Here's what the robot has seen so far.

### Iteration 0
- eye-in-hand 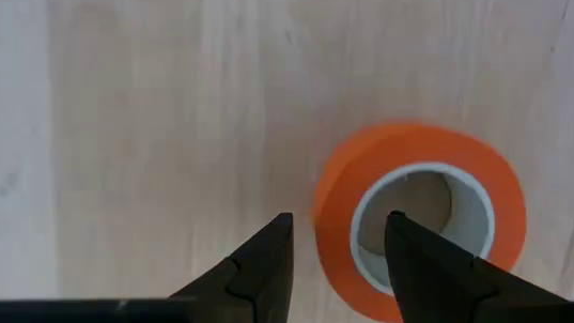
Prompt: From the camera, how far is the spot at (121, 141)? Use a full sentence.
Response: The estimated depth of the spot at (121, 141) from the camera is 11.5 cm.

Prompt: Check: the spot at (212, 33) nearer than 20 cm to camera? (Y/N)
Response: Y

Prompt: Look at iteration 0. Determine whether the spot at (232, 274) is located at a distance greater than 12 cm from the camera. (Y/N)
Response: N


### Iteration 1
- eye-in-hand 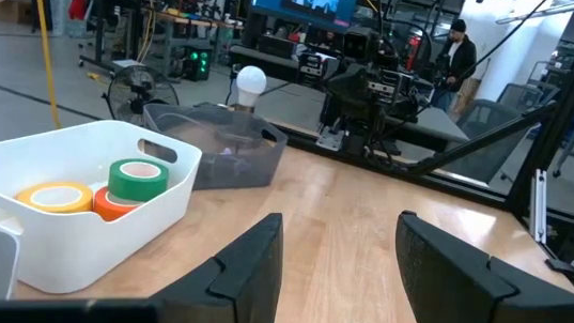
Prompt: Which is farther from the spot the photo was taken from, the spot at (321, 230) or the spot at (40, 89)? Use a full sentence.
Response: Of the pair the spot at (321, 230) and the spot at (40, 89), the one farther out is the spot at (40, 89).

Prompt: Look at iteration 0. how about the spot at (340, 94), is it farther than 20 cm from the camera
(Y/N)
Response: N

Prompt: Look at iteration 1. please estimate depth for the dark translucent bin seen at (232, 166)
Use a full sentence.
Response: The dark translucent bin seen at (232, 166) appears at a camera distance of 49.5 cm.

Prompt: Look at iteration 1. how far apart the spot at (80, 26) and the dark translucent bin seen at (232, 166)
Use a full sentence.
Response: Going straight from the spot at (80, 26) to the dark translucent bin seen at (232, 166) covers 512.6 cm.

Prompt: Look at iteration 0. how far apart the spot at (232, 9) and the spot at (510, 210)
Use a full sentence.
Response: The real-world distance between the spot at (232, 9) and the spot at (510, 210) is approximately 10.0 cm.

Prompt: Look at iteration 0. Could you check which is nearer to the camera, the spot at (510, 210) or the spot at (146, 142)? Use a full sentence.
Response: Of the spot at (510, 210) and the spot at (146, 142), the camera is closer to the spot at (510, 210).

